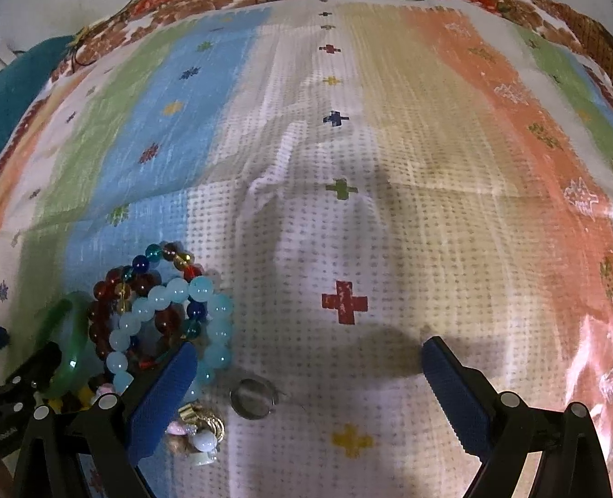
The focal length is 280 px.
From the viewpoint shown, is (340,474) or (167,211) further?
(167,211)

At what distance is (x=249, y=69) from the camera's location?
21.5cm

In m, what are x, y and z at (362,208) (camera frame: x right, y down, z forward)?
(0.028, -0.020, 0.137)

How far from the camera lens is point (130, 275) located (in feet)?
0.425

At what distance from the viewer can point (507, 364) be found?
9.9 cm

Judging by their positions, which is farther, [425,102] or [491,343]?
[425,102]

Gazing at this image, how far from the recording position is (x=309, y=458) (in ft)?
0.302

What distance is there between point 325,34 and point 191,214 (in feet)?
0.788

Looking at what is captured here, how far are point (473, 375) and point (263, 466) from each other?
0.302ft

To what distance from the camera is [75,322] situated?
0.120 m

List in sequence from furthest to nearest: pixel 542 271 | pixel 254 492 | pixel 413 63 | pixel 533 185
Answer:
pixel 413 63, pixel 533 185, pixel 542 271, pixel 254 492

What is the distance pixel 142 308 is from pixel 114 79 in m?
0.360

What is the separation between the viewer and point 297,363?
0.110 metres

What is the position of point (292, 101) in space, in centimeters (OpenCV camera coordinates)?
(-1.1, -10.7, 18.4)

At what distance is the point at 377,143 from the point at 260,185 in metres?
0.073

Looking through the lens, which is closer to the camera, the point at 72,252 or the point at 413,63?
the point at 72,252

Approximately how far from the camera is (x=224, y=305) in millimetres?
122

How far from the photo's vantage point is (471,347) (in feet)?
0.343

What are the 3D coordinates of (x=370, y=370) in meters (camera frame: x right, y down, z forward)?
(0.026, 0.049, 0.105)

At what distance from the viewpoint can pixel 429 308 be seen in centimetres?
11.4

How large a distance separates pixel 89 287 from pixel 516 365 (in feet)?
0.811

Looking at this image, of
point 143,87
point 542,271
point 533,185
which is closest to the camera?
point 542,271

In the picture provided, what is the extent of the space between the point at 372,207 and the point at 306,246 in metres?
0.039
